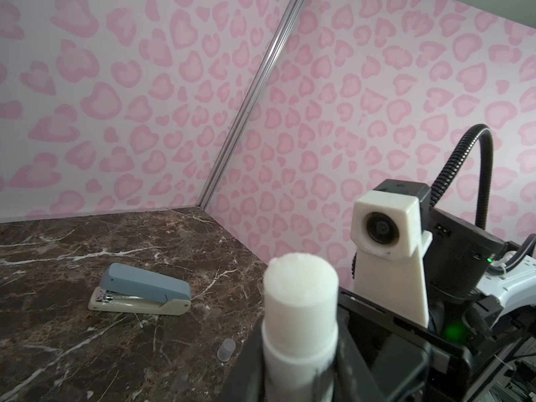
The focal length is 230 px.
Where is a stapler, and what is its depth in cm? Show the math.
Position in the image: (133, 289)
Edges: (138, 313), (141, 269)
Size in pixels = sqrt((141 - 138)^2 + (313 - 269)^2) = 44 px
Actual size ≈ 7.3 cm
Distance from the camera = focal length * actual size / size in pixels = 230 * 7.3 / 44 = 38.2 cm
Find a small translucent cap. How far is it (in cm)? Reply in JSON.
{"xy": [227, 348], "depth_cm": 40.8}
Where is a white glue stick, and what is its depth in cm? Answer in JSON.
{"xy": [300, 278], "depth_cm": 6.7}
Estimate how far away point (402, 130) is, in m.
0.69
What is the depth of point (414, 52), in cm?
67.0
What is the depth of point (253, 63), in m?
0.76
